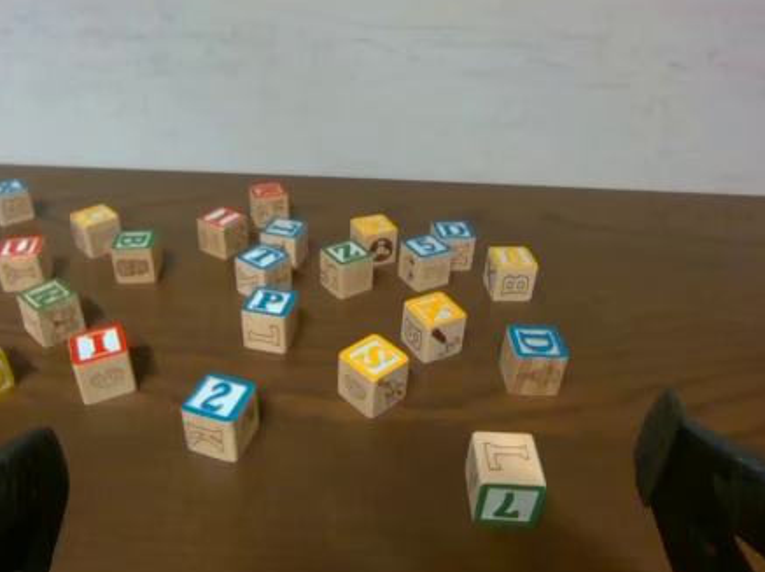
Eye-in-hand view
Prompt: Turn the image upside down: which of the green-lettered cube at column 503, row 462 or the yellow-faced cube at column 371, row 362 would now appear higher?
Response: the green-lettered cube

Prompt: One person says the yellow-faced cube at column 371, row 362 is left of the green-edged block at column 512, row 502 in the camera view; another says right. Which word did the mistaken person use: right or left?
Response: right

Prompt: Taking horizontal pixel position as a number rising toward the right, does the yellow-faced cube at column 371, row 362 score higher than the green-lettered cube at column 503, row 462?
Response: no

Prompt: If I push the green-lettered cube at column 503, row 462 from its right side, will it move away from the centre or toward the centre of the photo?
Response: toward the centre

